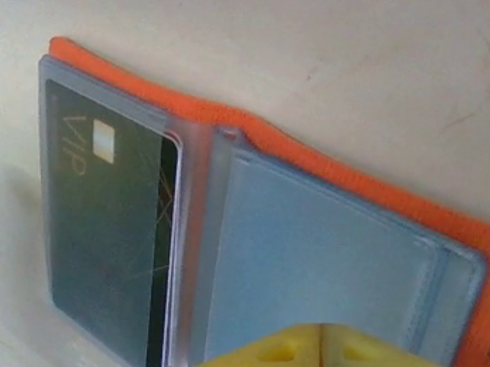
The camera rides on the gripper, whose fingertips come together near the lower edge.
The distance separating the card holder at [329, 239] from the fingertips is four centimetres.
